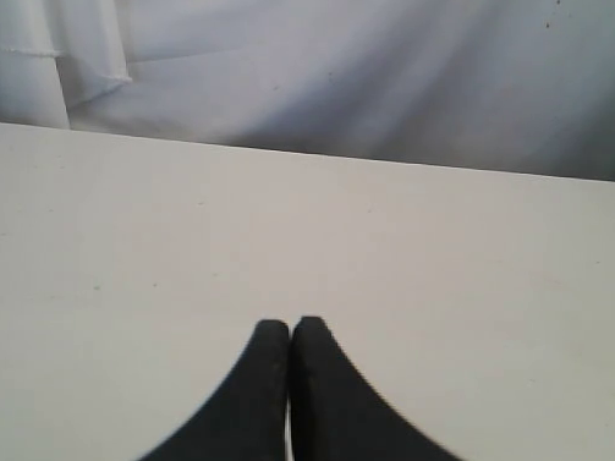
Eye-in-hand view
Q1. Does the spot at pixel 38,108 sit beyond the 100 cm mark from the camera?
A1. no

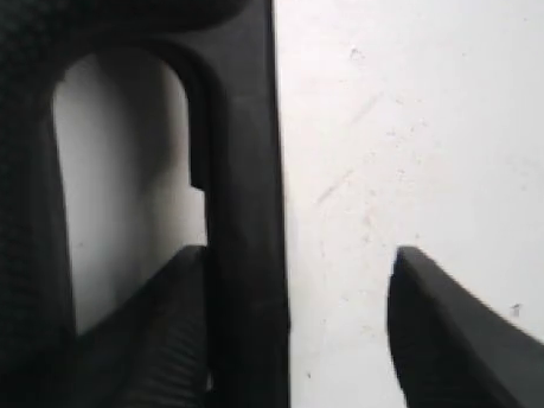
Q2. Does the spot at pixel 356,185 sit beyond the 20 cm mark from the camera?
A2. no

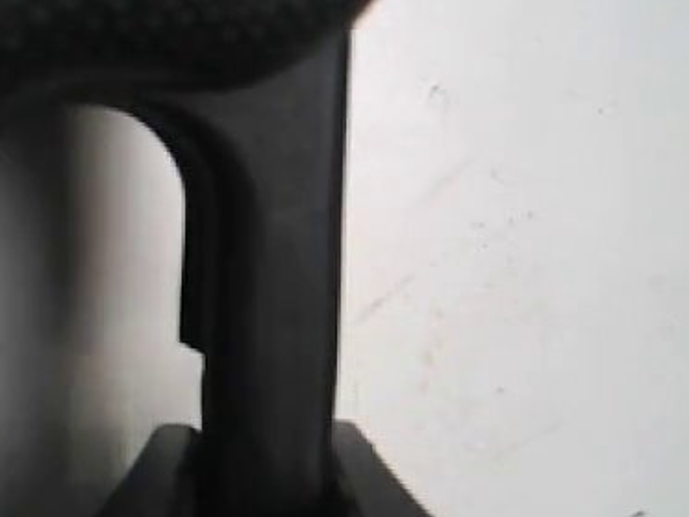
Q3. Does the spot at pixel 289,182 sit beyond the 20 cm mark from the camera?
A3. no

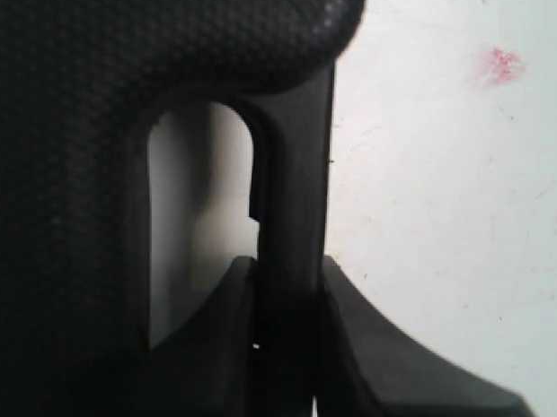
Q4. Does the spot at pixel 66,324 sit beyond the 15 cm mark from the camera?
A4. no

